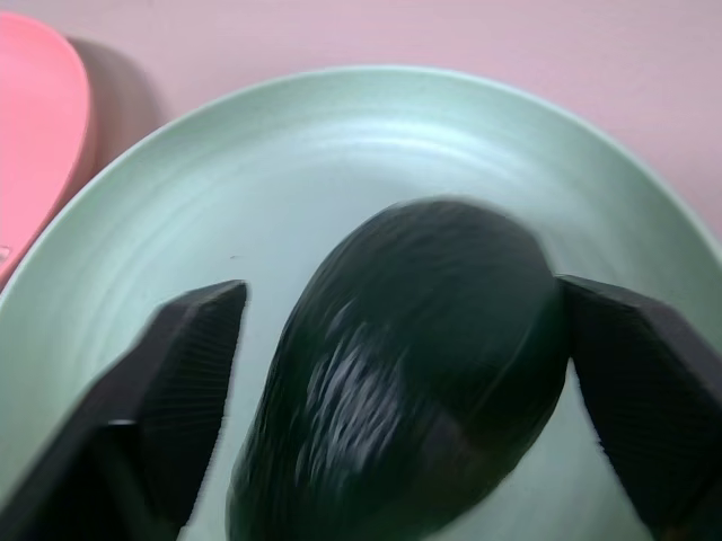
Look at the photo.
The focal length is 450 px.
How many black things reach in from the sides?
There are two, one on each side.
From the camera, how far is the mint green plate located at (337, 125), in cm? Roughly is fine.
approximately 16cm
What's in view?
Avocado, mint green plate, pink dish, black gripper fingers
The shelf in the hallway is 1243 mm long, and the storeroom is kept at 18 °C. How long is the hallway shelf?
The hallway shelf is 1243 mm long.
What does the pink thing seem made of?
It seems to be made of smooth plastic.
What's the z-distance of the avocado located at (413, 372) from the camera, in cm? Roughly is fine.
approximately 7cm
